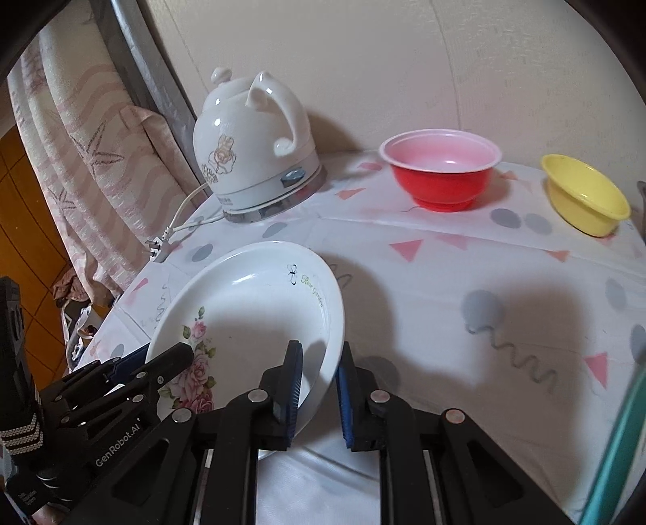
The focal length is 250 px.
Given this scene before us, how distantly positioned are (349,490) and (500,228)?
212mm

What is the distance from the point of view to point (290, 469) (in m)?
0.102

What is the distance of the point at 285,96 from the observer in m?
0.172

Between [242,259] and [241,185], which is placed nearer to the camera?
[242,259]

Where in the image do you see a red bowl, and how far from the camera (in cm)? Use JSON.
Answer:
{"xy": [440, 182], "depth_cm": 16.2}

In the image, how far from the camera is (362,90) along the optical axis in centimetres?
25.7

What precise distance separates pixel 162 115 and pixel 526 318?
604 mm

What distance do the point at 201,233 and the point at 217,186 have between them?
8.2cm

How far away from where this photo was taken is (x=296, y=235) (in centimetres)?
23.3

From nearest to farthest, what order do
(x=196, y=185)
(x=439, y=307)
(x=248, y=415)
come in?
(x=248, y=415) → (x=439, y=307) → (x=196, y=185)

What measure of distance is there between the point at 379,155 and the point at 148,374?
35.0cm

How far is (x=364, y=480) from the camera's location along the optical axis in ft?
0.293

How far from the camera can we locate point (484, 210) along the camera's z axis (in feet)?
0.596

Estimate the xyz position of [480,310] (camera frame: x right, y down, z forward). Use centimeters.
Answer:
(9.9, 1.8, 12.8)

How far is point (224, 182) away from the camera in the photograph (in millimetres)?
253

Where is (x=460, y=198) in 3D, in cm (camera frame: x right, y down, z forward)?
(11.9, -6.9, 17.4)

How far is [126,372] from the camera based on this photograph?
0.428ft

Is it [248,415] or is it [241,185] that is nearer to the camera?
[248,415]

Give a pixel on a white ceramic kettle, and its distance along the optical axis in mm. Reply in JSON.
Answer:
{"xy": [250, 150], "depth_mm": 226}

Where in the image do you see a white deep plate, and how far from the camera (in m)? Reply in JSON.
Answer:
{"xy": [250, 306], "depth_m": 0.178}

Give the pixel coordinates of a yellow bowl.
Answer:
[585, 202]
